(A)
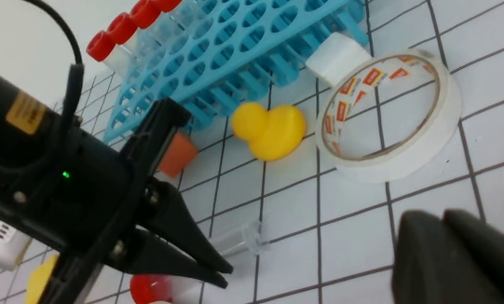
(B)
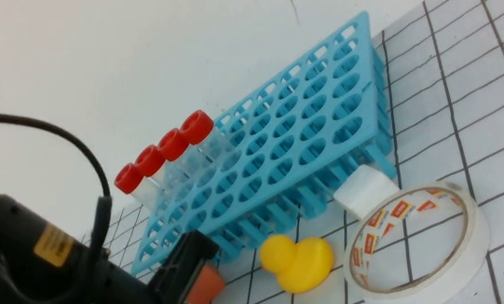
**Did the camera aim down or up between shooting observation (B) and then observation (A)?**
down

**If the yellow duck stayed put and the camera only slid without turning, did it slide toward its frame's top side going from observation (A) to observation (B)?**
yes

